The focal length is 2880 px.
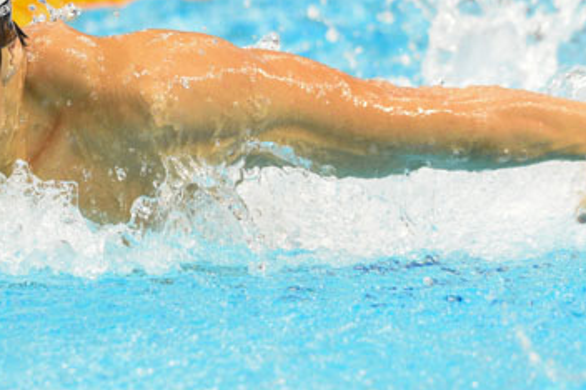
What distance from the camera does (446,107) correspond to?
185 inches

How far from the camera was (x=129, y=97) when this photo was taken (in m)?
4.64

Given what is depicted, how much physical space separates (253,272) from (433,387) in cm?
93

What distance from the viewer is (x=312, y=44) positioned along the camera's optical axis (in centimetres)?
840

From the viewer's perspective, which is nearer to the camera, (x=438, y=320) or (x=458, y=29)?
(x=438, y=320)

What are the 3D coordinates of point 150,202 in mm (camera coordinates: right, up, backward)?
(-246, -13, -4970)

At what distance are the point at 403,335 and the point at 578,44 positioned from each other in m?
3.51

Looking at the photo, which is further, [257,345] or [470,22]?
[470,22]

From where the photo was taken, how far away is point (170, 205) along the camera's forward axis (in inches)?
196

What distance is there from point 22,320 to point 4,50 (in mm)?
446

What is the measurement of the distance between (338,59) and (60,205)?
3.27 meters

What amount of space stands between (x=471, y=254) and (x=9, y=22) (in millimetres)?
1065

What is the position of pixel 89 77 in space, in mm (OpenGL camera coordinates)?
(-334, 192, -4703)

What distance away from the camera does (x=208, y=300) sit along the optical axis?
4801 mm

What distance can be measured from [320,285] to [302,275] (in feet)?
0.34

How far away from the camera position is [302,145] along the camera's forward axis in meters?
4.74

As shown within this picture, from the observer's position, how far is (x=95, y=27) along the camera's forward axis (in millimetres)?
8780

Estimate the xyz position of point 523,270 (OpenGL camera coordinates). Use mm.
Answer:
(399, -131, -5008)

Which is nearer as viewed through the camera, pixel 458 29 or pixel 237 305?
pixel 237 305

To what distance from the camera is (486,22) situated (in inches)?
306

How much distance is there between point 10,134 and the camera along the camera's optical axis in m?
4.76
